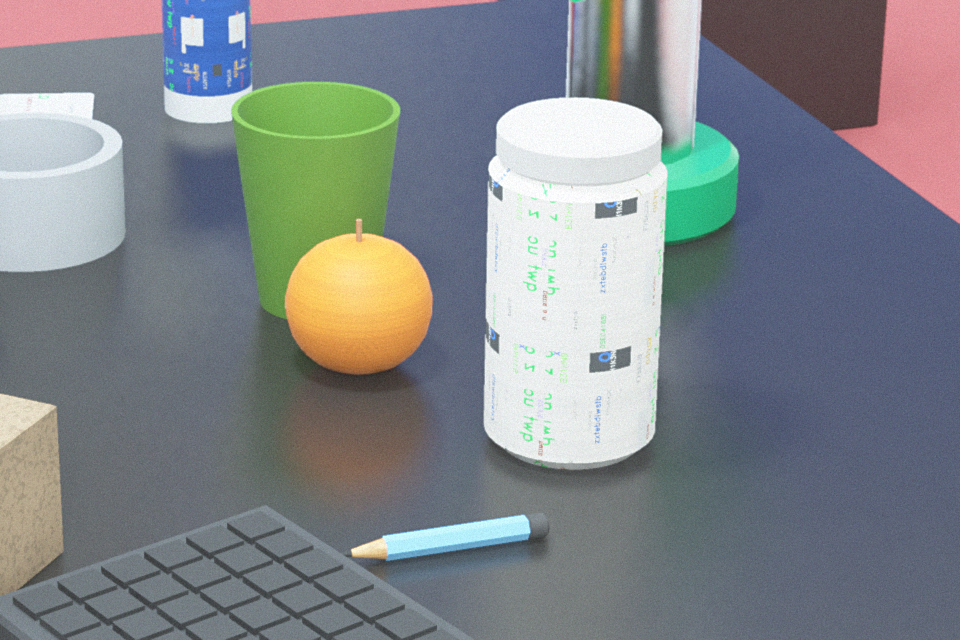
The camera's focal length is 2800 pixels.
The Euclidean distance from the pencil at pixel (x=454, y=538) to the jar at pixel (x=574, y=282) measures 0.115 m.
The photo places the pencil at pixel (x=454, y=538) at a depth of 1.095 m.
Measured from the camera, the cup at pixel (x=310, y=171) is 1.258 m away.
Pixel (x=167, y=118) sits 1.549 m from the camera.
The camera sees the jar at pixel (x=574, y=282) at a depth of 1.125 m.
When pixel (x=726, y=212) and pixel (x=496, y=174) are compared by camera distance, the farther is pixel (x=726, y=212).
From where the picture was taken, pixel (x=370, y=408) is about 1.216 m away.
